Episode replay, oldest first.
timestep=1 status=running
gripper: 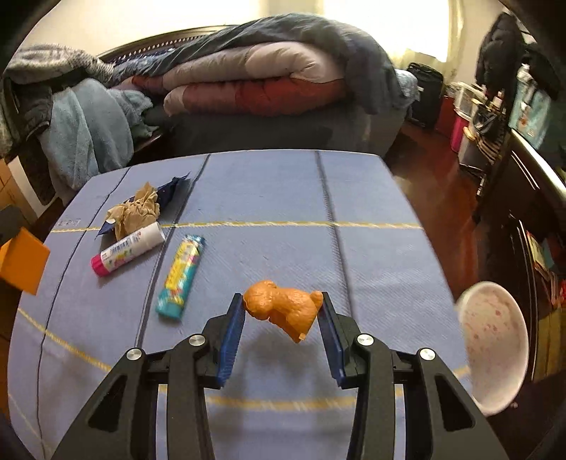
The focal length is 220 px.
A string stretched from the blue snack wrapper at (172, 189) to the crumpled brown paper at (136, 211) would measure 0.049m.
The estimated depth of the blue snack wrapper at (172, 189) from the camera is 0.215m.
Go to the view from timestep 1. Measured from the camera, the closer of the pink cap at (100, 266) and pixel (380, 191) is the pink cap at (100, 266).
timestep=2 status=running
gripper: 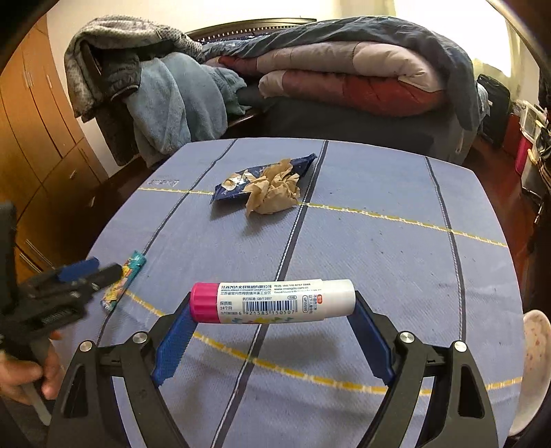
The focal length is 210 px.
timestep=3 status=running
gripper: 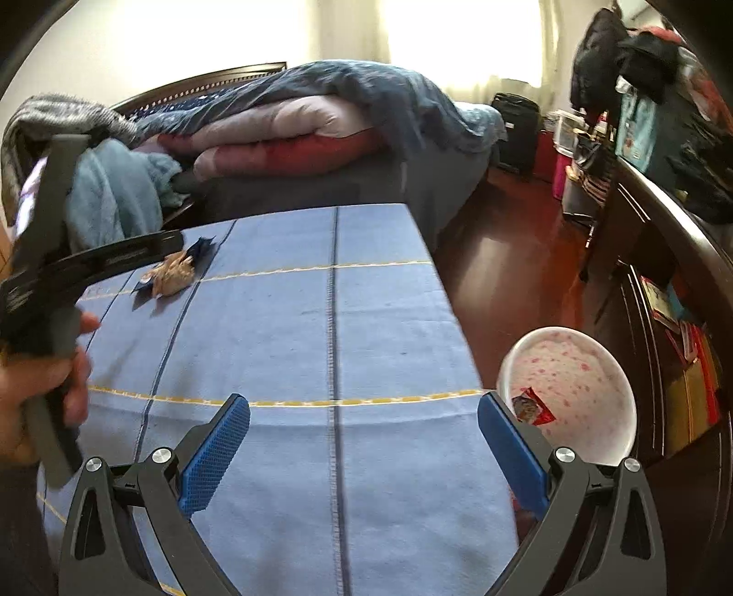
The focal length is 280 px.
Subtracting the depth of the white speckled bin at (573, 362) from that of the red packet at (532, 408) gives 0.061m.
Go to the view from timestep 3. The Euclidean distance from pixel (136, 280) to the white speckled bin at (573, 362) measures 0.671m.
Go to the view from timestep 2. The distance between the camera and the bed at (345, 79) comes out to 0.355m.
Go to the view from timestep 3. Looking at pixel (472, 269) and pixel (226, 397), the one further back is pixel (472, 269).
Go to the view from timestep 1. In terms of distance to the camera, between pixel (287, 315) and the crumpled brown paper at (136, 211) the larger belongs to the crumpled brown paper at (136, 211).
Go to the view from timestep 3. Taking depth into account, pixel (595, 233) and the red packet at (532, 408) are 1.038m apart.
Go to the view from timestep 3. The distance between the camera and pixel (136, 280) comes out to 0.314m.
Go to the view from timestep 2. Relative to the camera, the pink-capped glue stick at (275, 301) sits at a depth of 0.099m.
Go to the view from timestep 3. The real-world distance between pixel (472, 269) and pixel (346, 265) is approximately 0.952m.
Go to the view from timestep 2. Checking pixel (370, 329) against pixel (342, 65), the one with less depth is pixel (370, 329).
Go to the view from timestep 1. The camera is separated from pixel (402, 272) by 0.171m.
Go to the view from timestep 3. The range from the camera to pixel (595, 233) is 0.887m.
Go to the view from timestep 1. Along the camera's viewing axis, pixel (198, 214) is 0.223m out.
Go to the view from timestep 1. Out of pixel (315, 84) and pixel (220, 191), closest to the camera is pixel (220, 191).
